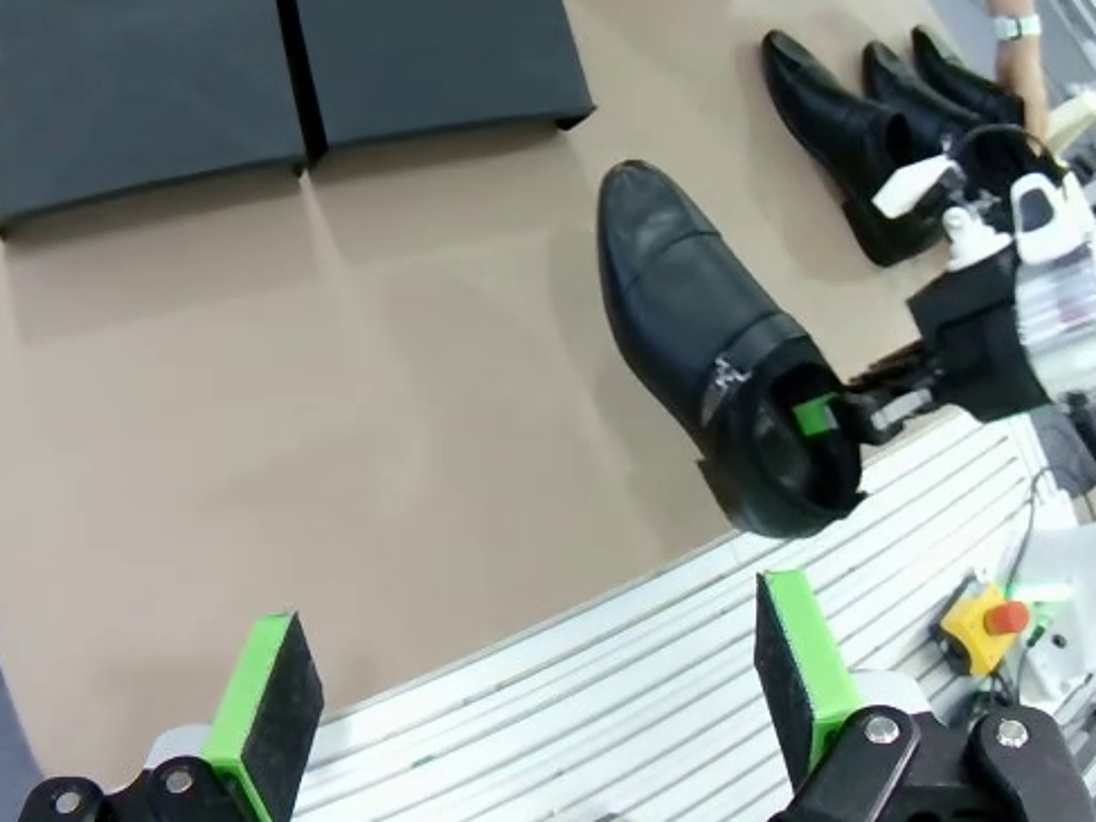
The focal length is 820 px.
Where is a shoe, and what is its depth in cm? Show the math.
Position in the image: (705, 338)
Edges: (605, 179), (831, 520)
Size in pixels = √((831 − 605)² + (520 − 179)²) = 409 px
Actual size ≈ 26.6 cm
Depth = focal length × actual size ÷ size in pixels = 820 × 26.6 ÷ 409 = 53.3 cm
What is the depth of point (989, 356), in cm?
38.1
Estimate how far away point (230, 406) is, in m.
0.512
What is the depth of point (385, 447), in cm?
53.8
